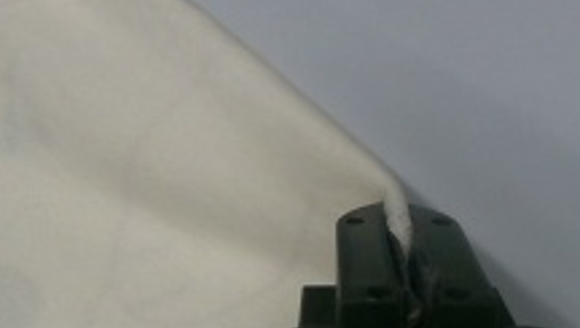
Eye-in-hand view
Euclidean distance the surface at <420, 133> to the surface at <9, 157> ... 12 cm.
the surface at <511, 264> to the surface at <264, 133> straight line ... 7 cm.
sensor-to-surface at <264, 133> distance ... 15 cm.
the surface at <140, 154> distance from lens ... 16 cm.
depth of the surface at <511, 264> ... 13 cm.
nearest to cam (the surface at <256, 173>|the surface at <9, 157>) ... The surface at <256, 173>.
